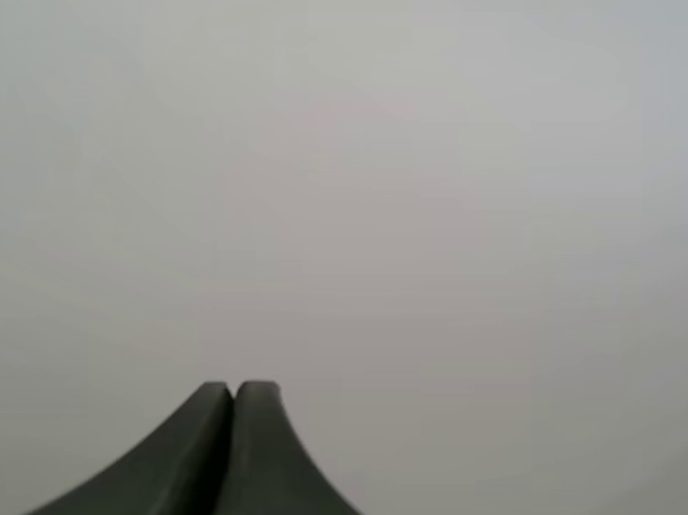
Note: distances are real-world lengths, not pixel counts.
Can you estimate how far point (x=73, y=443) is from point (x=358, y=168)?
Approximately 20.9cm.
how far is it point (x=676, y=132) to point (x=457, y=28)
Approximately 13.6cm.
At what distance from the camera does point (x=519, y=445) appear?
Approximately 36.8cm.
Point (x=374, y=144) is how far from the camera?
Approximately 35.9cm.
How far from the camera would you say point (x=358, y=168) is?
Approximately 35.9cm.
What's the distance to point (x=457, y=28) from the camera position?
Approximately 36.0cm.
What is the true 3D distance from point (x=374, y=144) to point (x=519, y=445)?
Approximately 18.0cm.
